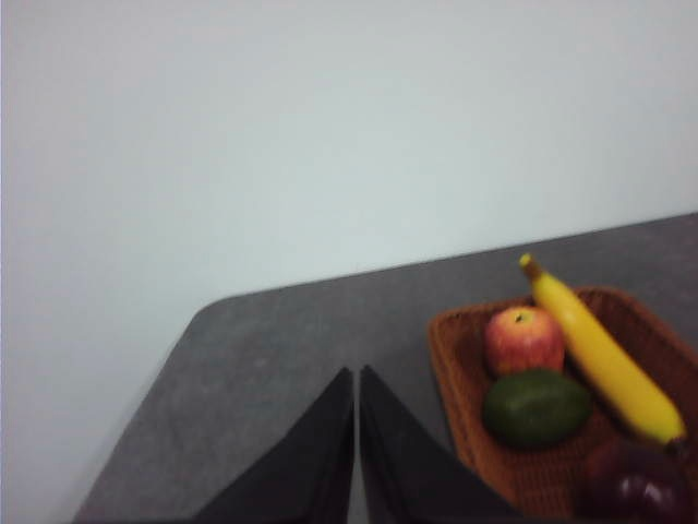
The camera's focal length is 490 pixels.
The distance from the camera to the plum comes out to 28.1 cm.
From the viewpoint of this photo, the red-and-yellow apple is 41.5 cm away.
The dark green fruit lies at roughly 36.4 cm from the camera.
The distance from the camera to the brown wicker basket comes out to 38.5 cm.
